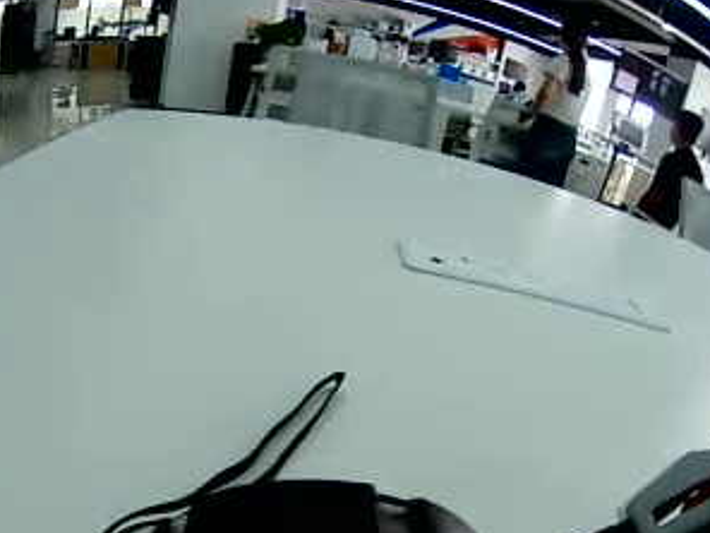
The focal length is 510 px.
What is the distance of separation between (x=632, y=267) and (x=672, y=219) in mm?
2484

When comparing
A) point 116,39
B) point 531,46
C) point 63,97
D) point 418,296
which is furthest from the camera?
point 531,46

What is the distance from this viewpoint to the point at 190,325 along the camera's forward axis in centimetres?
26.8

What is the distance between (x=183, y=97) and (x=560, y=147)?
3.778 m

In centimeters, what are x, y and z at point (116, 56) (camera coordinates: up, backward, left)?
(274.4, -541.5, 283.0)

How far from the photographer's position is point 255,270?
1.130 feet

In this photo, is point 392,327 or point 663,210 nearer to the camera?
point 392,327

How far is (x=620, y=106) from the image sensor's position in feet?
10.538

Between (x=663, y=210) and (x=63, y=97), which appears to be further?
(x=63, y=97)

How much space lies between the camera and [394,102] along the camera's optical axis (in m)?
1.538

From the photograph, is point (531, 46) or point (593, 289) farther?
point (531, 46)

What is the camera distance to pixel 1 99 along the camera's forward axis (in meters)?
4.292

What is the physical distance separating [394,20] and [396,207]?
6.451 meters

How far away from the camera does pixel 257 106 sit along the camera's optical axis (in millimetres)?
2892

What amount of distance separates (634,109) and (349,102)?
2.704 m

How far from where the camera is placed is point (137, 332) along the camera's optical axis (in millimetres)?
253

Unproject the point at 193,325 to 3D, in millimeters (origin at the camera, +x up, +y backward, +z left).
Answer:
(-30, -269, 89)

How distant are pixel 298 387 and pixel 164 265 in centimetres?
14.8

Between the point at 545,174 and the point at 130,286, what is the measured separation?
115.12 inches

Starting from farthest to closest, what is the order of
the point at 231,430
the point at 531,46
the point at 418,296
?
the point at 531,46, the point at 418,296, the point at 231,430

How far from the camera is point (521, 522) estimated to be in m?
0.188

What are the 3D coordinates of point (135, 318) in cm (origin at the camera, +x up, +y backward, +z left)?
(-2.5, -26.5, 12.2)

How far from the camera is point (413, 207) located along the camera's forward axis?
0.570 meters
